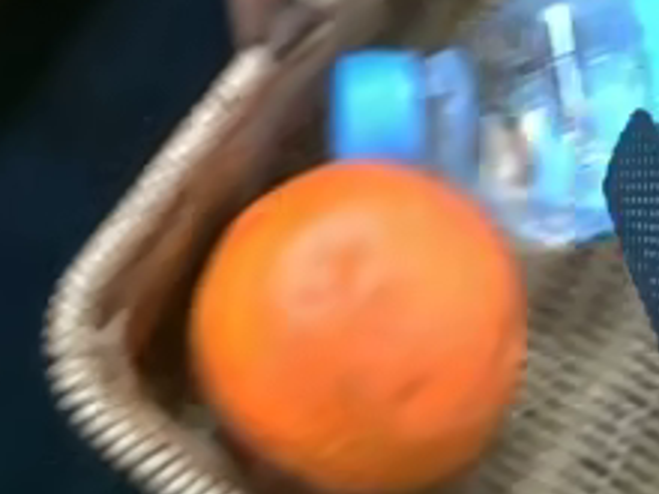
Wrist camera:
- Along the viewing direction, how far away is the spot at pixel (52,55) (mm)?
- approximately 279 millimeters
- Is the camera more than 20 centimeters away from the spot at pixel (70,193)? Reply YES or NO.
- YES
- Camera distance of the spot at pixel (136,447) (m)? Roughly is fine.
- approximately 0.19 meters
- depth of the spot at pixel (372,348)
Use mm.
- approximately 188 millimeters
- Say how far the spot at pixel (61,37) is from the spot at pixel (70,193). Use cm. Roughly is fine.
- approximately 5 centimeters
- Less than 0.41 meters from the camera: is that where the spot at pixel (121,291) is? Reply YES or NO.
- YES
